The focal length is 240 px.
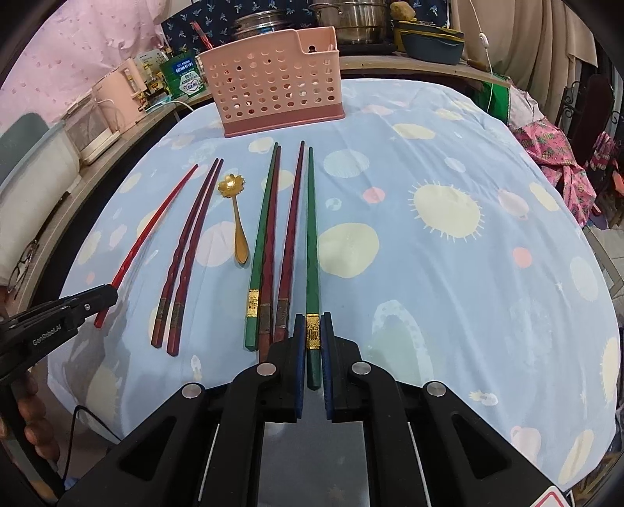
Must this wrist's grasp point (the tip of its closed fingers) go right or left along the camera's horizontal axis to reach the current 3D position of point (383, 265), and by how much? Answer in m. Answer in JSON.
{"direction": "right", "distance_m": 0.045}

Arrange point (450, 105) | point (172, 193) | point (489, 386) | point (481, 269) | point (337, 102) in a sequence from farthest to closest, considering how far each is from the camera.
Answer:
point (450, 105)
point (337, 102)
point (172, 193)
point (481, 269)
point (489, 386)

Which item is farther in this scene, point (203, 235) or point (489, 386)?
point (203, 235)

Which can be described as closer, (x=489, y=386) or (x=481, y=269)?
(x=489, y=386)

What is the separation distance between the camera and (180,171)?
0.28 meters

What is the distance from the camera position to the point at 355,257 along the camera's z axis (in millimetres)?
163

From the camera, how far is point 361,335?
0.13 metres

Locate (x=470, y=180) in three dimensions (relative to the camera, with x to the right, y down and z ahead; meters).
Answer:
(0.151, -0.079, 0.189)

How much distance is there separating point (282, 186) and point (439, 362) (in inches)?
7.57

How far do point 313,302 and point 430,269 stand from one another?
80 millimetres

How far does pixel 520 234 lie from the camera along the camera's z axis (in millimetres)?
148

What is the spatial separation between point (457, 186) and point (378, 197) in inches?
3.17

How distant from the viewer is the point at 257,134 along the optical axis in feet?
0.98

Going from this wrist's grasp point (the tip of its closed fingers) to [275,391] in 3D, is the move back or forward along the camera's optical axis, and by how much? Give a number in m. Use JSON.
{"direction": "back", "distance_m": 0.059}

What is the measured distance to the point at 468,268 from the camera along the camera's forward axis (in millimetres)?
143

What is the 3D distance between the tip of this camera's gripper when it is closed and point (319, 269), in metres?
0.05

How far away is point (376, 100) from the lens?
12.81 inches

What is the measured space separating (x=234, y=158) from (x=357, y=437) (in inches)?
11.91

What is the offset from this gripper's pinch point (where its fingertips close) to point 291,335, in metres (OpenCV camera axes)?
(-0.014, 0.007, 0.010)

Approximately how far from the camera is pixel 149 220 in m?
0.23

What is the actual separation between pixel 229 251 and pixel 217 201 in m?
0.07

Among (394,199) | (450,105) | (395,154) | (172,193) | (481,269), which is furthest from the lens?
(450,105)

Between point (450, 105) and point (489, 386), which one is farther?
point (450, 105)

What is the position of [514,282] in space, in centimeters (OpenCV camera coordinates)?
(14.5, 1.5, 12.9)

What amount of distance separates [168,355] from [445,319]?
0.19 meters

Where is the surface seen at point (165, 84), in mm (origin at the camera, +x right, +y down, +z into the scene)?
(-652, -780, 692)

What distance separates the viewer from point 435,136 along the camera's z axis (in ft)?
0.78
